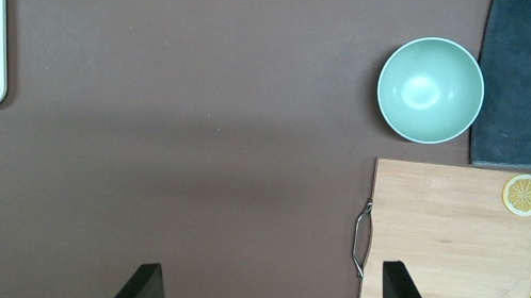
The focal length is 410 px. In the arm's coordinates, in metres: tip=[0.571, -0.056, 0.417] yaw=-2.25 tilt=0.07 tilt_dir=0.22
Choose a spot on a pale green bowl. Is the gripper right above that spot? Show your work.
Pale green bowl: at (430, 88)
Where the gripper would land: (306, 142)
Gap right in the image: about 0.169 m
Gap up in the image: about 0.072 m
Image right, in the arm's axes = (cos(yaw), sin(yaw)) = (cos(-2.25), sin(-2.25)) = (-0.628, -0.778)
Image up, in the arm's axes = (-sin(yaw), cos(yaw)) = (0.778, -0.628)
Move = gap right * image right + gap up * image up = 0.169 * (-0.628, -0.778) + 0.072 * (0.778, -0.628) = (-0.050, -0.177) m
Goal = tip + move = (0.571, -0.056) + (-0.050, -0.177) = (0.521, -0.233) m
Distance to move = sqrt((-0.050)^2 + (-0.177)^2) = 0.184 m
Lined up (within 0.02 m)? 0.184 >= 0.02, so no
